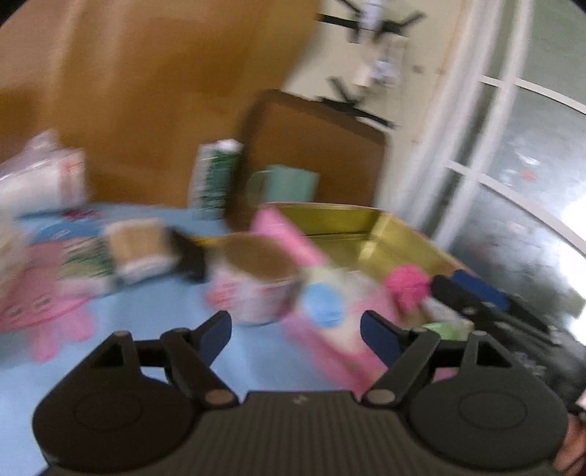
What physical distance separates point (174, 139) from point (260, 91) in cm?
17.1

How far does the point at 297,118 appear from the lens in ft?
1.500

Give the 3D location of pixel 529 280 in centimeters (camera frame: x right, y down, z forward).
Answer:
(47.3, 6.0, 41.1)

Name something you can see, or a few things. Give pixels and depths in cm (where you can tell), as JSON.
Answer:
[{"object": "round tub", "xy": [256, 289], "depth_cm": 22.5}, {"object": "blue table", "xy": [164, 311], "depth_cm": 22.1}, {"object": "pink box", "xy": [330, 322], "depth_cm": 25.6}, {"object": "gold tin", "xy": [370, 234], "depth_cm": 54.9}, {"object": "pink fluffy ball", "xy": [407, 287]}]

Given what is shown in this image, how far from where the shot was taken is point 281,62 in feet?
1.282

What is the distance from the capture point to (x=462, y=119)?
0.561 metres

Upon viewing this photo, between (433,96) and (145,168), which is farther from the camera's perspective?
(433,96)

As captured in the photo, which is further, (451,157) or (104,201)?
(451,157)

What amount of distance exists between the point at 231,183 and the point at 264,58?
0.233 m

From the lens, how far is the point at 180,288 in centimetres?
25.4

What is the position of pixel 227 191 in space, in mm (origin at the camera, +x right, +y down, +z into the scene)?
(-124, -103, 451)

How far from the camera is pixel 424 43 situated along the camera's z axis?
1.568ft

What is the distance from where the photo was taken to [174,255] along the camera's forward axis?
0.261 m

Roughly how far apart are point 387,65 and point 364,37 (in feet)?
0.305

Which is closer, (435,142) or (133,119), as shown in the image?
(133,119)

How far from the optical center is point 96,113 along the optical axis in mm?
305

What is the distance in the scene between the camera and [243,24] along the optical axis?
320 millimetres

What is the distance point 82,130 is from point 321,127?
1.429 feet
